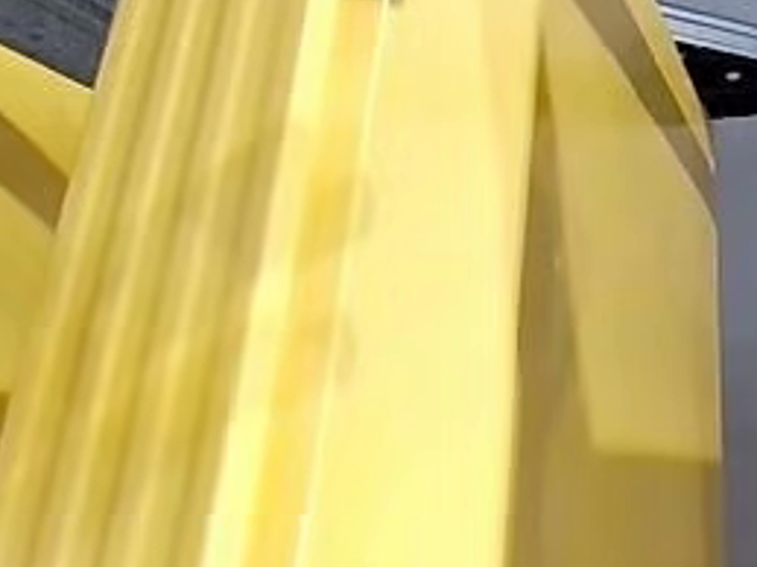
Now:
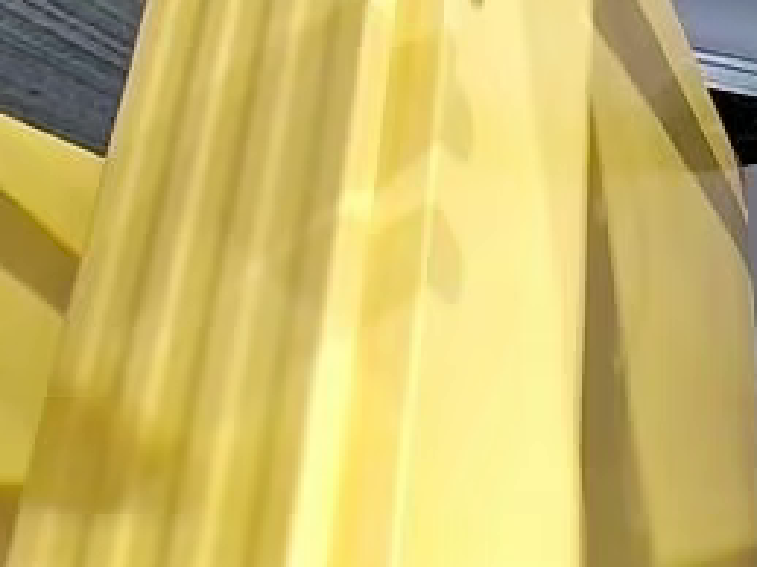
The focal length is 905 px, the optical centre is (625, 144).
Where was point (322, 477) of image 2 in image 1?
[285, 294]
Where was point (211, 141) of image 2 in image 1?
[199, 32]
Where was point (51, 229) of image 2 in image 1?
[54, 159]
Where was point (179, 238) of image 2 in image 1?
[172, 109]
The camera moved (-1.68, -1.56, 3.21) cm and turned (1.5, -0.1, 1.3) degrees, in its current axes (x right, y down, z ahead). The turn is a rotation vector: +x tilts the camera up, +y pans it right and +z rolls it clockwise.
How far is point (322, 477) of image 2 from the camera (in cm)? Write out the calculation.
Match in image 1: (285, 294)
Lens distortion: small
Without the rotation = (285, 294) rotated by (-1.5, 0.1, -1.3) degrees = (289, 326)
Parallax in y = 326 − 477 = -151 px
Pixels from centre = 326 − 144 = 182 px
Depth = (focal length × move down − pixels from centre × move ahead) / parallax = (905 × (-1.56) − 182 × 3.21) / (-151) = (-1411.8 − 584.22) / (-151) = -1996.02 / (-151) = 13.2 cm
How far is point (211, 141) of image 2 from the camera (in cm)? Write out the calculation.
Match in image 1: (199, 32)
Lens distortion: small
Without the rotation = (199, 32) rotated by (-1.5, 0.1, -1.3) degrees = (200, 66)
Parallax in y = 66 − 141 = -75 px
Pixels from centre = 66 − 144 = -78 px
Depth = (focal length × move down − pixels from centre × move ahead) / parallax = (905 × (-1.56) − (-78) × 3.21) / (-75) = (-1411.8 − (-250.38)) / (-75) = -1161.42 / (-75) = 15.5 cm
